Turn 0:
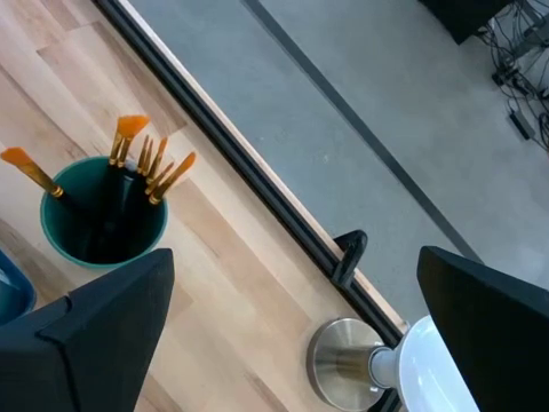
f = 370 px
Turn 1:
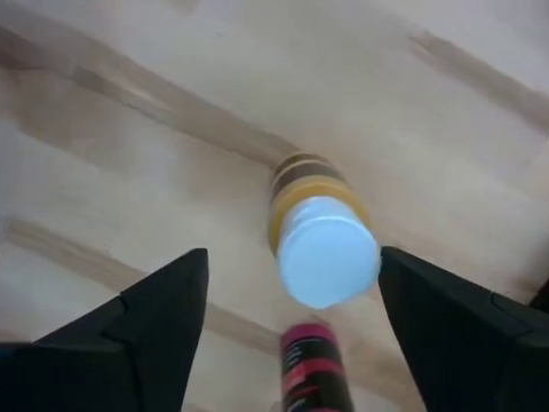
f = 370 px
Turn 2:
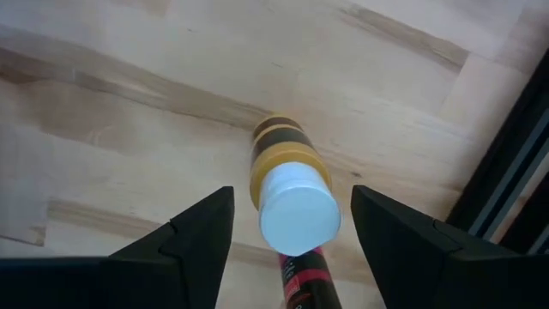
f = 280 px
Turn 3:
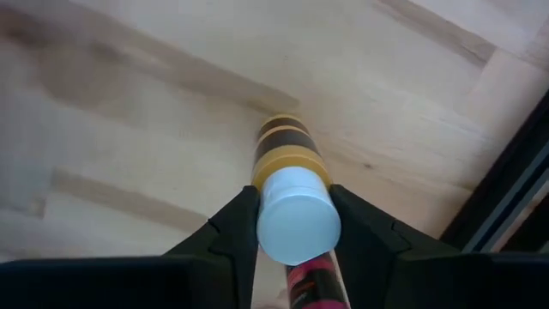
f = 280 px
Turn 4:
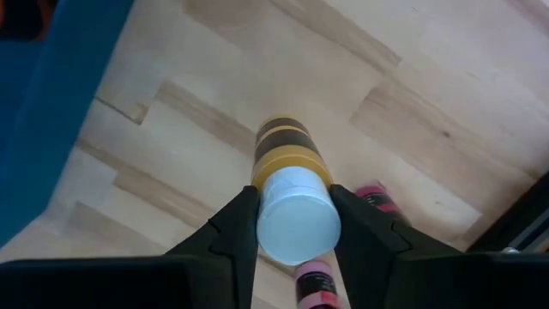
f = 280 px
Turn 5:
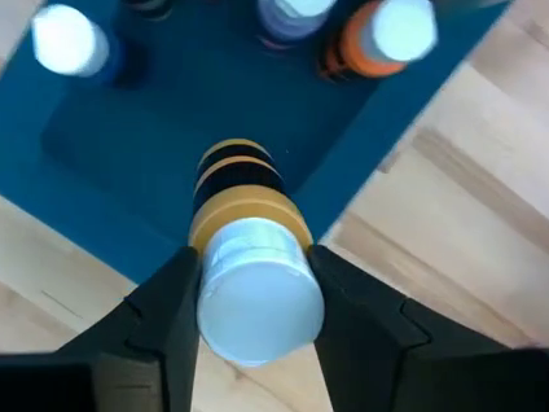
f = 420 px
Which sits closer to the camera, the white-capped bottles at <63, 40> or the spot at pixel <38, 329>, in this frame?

the white-capped bottles at <63, 40>

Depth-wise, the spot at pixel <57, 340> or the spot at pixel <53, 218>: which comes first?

the spot at pixel <53, 218>

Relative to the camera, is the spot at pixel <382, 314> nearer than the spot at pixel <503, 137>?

yep

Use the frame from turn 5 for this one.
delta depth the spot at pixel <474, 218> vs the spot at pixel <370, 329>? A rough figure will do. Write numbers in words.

two hundred forty millimetres

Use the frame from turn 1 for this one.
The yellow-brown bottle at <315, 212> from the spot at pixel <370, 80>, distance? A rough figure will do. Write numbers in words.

one hundred six millimetres

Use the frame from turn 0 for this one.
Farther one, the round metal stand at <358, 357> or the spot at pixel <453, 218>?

the spot at pixel <453, 218>

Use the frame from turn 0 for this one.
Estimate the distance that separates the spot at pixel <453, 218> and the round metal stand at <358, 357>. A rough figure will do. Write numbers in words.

one thousand six hundred sixty-eight millimetres

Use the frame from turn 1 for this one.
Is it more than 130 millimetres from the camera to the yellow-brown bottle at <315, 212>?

nope

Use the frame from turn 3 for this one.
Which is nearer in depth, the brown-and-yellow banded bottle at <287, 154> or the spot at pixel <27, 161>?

the brown-and-yellow banded bottle at <287, 154>

